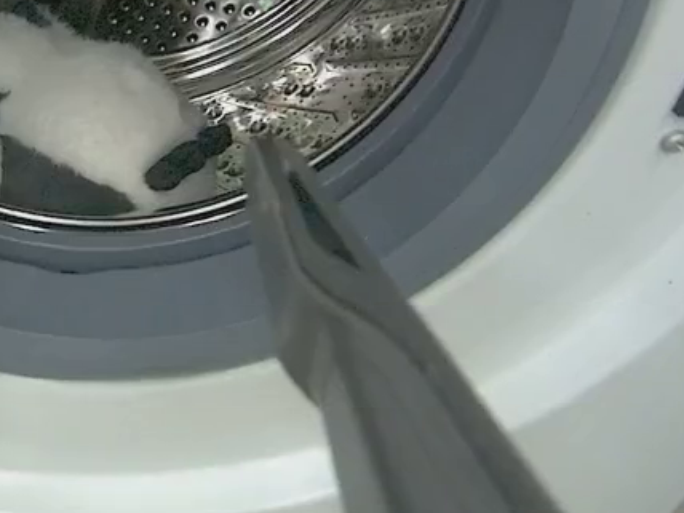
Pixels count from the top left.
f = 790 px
- the spot at [656, 122] depth estimate: 31 centimeters.
- distance the spot at [670, 10] to the spot at [184, 162]: 25 centimeters.
- closer to camera (the spot at [184, 162] vs the spot at [667, 200]): The spot at [667, 200].
- farther of the spot at [670, 10] and the spot at [119, 422]: The spot at [119, 422].
- the spot at [197, 318] depth from viewpoint: 33 centimeters.
- depth at the spot at [499, 307]: 36 centimeters.
